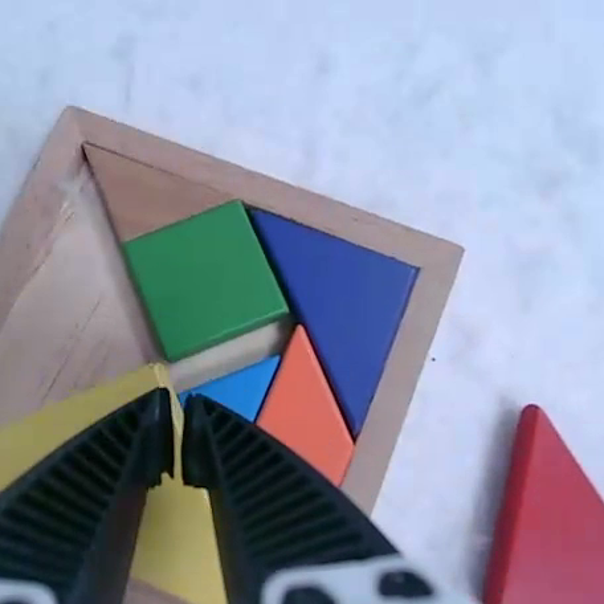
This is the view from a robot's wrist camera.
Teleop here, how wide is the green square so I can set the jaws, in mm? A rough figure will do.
35 mm
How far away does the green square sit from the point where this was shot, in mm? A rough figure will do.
161 mm
